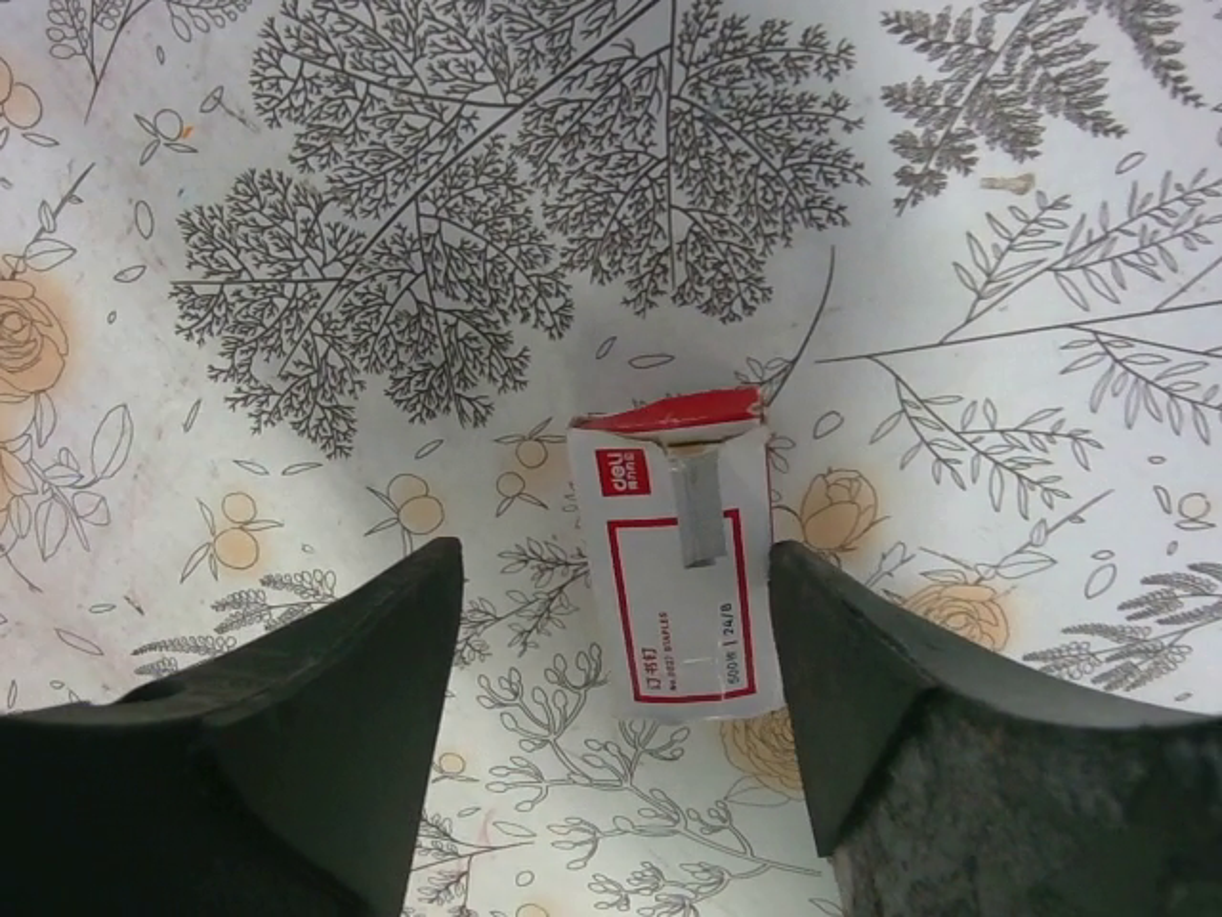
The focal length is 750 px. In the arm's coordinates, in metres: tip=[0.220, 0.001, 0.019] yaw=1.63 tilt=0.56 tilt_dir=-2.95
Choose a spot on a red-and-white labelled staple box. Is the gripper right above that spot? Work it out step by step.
Red-and-white labelled staple box: pixel (684, 629)
Going straight down, the gripper lands at: (618, 543)
Offset right in the picture ≈ 0.014 m
Offset up in the picture ≈ -0.020 m
Picture right, in the arm's axes = (cos(yaw), sin(yaw)) = (cos(1.63), sin(1.63)) = (-0.059, 0.998)
Picture up, in the arm's axes = (-sin(yaw), cos(yaw)) = (-0.998, -0.059)
Move = offset right · picture right + offset up · picture up = 0.014 · (-0.059, 0.998) + (-0.020) · (-0.998, -0.059) = (0.019, 0.015) m
Goal = tip + move = (0.220, 0.001) + (0.019, 0.015) = (0.239, 0.016) m
Distance to move = √(0.019² + 0.015²) = 0.024 m
Lined up (within 0.02 m)? 0.024 ≥ 0.02, so no
